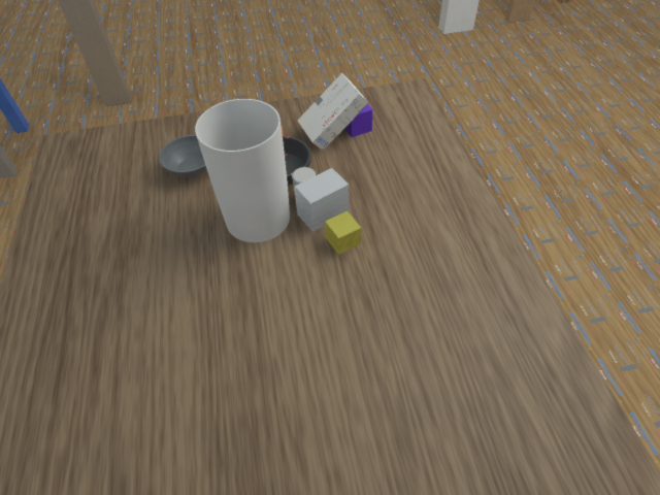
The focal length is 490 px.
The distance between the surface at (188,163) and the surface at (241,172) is 0.27 meters.
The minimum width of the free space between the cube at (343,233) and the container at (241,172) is 0.06 meters.
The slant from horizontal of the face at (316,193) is 2°.
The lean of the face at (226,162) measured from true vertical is 1°.
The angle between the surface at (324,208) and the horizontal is 90°.
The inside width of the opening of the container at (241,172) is 0.11 meters.
